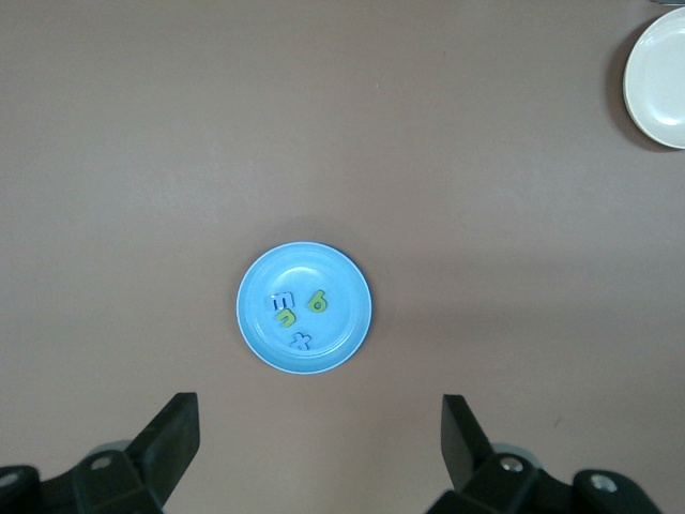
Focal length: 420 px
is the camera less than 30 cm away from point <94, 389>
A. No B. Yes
A
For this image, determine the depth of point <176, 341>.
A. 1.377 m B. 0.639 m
B
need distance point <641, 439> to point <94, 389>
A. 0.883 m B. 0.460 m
A
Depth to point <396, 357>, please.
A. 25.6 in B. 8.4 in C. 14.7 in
A
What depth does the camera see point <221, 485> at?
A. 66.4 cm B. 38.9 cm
A
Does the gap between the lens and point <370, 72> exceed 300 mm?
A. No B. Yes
B
